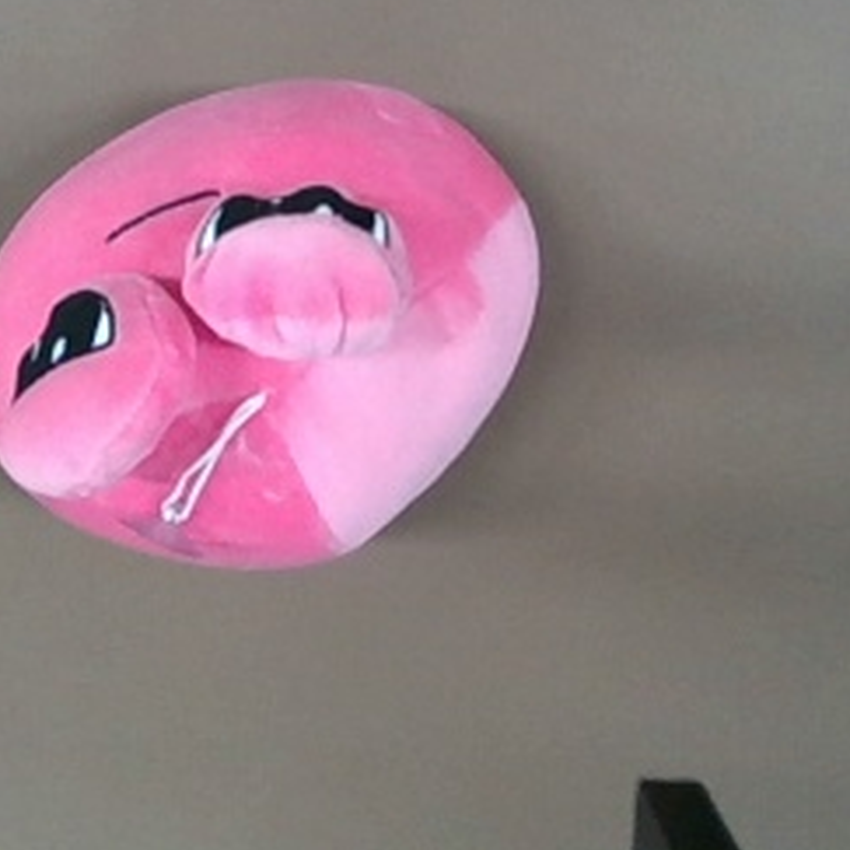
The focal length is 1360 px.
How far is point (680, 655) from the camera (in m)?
0.547
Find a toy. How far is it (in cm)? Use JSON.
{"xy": [250, 323], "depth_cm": 33.1}
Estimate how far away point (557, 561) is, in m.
0.538
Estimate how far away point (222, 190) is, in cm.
38.0
